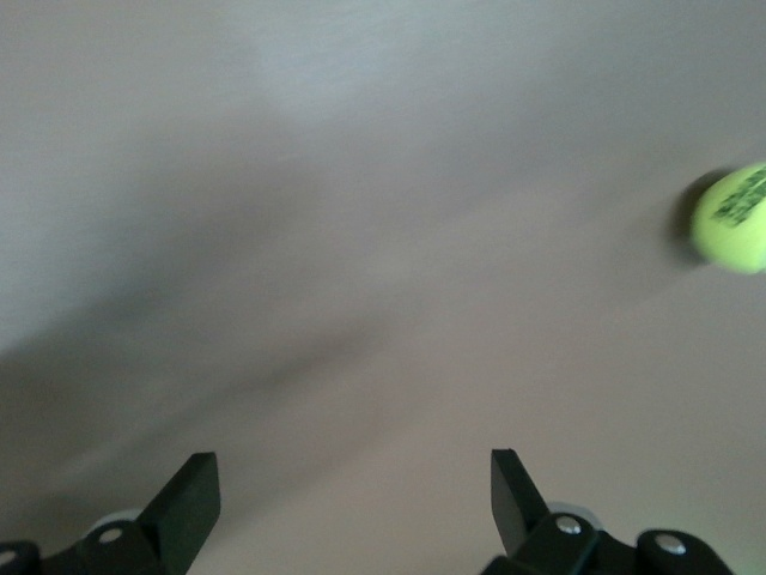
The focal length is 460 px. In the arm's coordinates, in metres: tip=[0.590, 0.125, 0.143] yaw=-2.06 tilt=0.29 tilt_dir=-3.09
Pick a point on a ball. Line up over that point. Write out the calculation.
Ball: at (730, 212)
Going straight down, the gripper lands at: (332, 302)
Error right in the image ≈ 0.249 m
Error up in the image ≈ 0.056 m
Image right, in the arm's axes = (cos(yaw), sin(yaw)) = (cos(-2.06), sin(-2.06)) = (-0.470, -0.883)
Image up, in the arm's axes = (-sin(yaw), cos(yaw)) = (0.883, -0.470)
Move = error right × image right + error up × image up = 0.249 × (-0.470, -0.883) + 0.056 × (0.883, -0.470) = (-0.068, -0.246) m
Target = tip + move = (0.590, 0.125) + (-0.068, -0.246) = (0.522, -0.121) m
Length of the move = √((-0.068)² + (-0.246)²) = 0.255 m
Lined up to begin with (within 0.02 m)? 0.255 ≥ 0.02, so no
